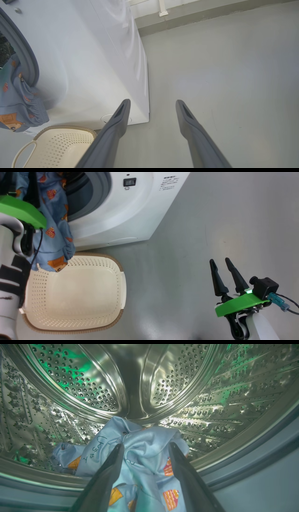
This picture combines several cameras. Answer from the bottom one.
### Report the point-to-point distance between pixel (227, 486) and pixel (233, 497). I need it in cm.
around 1.2 centimeters

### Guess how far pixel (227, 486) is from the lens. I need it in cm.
around 12.2 centimeters

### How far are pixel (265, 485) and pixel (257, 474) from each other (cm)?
around 1.1 centimeters

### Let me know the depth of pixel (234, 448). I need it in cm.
around 13.7 centimeters

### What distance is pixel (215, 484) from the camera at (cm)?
around 13.1 centimeters

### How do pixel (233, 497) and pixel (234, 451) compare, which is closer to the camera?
pixel (233, 497)

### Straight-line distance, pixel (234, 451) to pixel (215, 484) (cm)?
around 4.6 centimeters

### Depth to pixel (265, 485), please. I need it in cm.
around 9.8 centimeters

